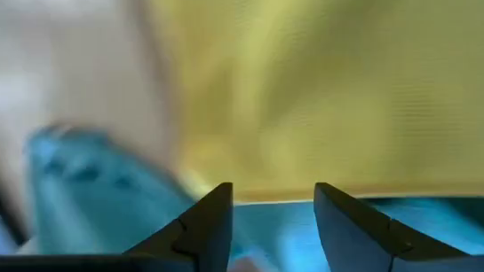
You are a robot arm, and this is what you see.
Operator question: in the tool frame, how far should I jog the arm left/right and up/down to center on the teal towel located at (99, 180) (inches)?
You'd move 5.1 inches left and 1.8 inches down.
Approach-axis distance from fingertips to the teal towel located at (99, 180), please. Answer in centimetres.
About 10.6 centimetres.
